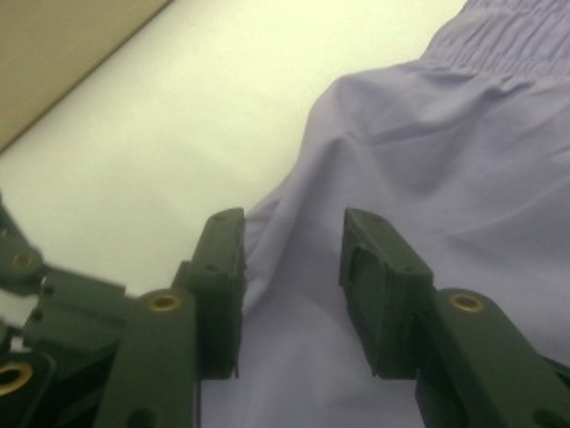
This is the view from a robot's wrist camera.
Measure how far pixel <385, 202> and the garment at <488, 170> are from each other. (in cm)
Looks like 3.3 cm.

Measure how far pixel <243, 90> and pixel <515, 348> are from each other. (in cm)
Looks like 19.4 cm.

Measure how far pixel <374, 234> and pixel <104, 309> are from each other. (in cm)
Looks like 6.5 cm.

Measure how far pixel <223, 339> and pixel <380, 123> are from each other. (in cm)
Looks like 10.8 cm.

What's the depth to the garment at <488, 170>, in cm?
The camera is 12.9 cm from the garment at <488, 170>.

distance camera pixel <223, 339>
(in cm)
Somewhere near 7.2 cm.

